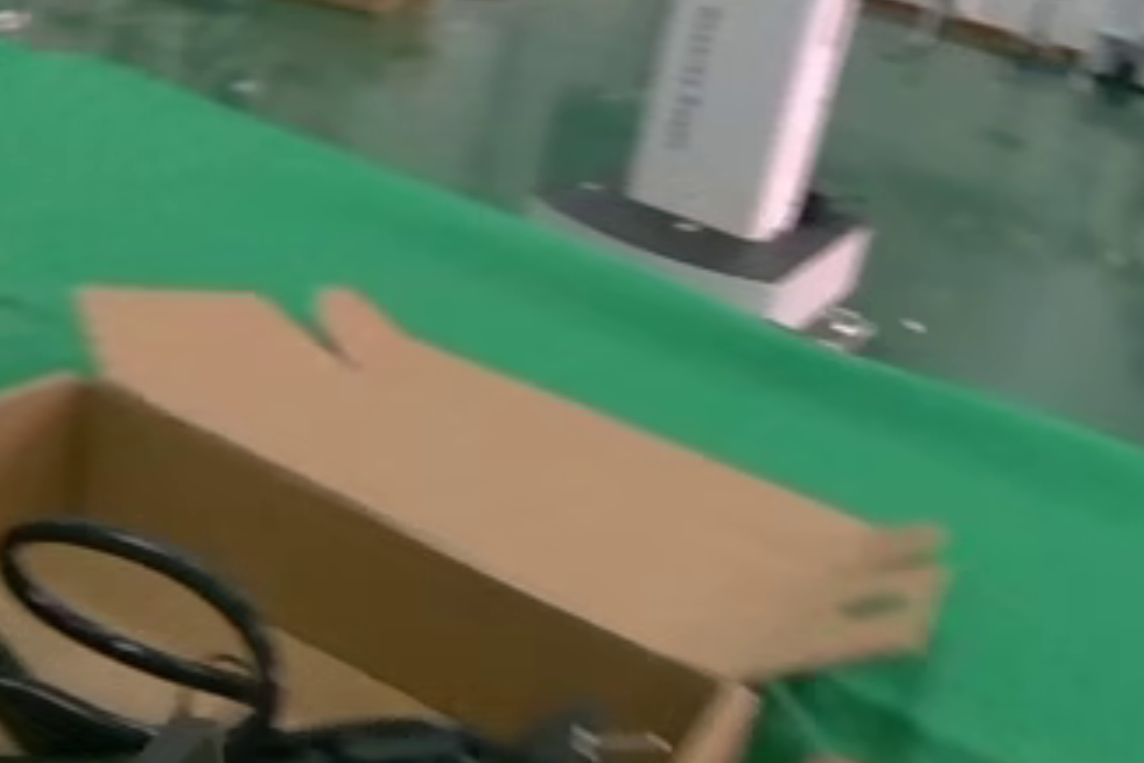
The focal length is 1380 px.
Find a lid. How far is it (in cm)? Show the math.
Location: (673, 547)
Endpoints: (83, 302), (923, 642)
Span in the image = √((923 − 83)² + (642 − 302)²) = 906 px
True span ≈ 31.4 cm
Depth = focal length × true span ÷ span in the image = 1380 × 31.4 ÷ 906 = 47.8 cm
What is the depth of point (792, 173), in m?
2.652
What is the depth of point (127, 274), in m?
0.668
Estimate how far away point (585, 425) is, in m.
0.619
